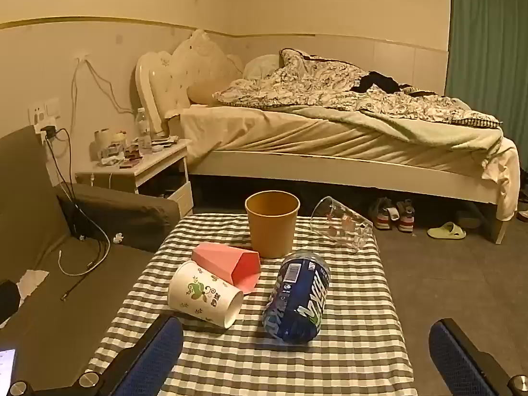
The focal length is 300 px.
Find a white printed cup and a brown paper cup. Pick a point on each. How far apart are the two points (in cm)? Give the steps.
White printed cup: pixel (199, 294), depth ≈ 33.6 cm
Brown paper cup: pixel (274, 225), depth ≈ 45.7 cm
Gap in the image plane ≈ 11.7 cm
Depth gap = 45.7 - 33.6 = 12.1 cm
Distance = sqrt(gap in the image plane^2 + depth gap^2) = sqrt(11.7^2 + 12.1^2) = 16.8 cm
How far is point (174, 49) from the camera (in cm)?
155.3
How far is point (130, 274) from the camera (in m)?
0.728
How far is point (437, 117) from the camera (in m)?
1.308
